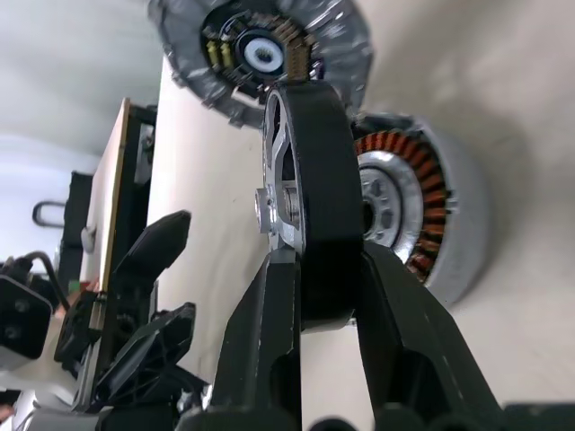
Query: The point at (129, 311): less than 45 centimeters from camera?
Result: Yes.
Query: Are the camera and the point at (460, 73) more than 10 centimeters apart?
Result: Yes.
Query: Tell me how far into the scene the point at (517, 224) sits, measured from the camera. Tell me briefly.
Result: Roughly 12.4 centimeters from the viewpoint.
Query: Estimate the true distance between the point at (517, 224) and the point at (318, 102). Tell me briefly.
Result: Best guess: 8.7 centimeters.
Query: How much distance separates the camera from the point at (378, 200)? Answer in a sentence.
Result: The point at (378, 200) sits about 14.8 centimeters away.
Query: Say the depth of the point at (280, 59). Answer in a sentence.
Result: That's 15.1 centimeters.
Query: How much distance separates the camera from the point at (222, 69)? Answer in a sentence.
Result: It's 16.1 centimeters away.
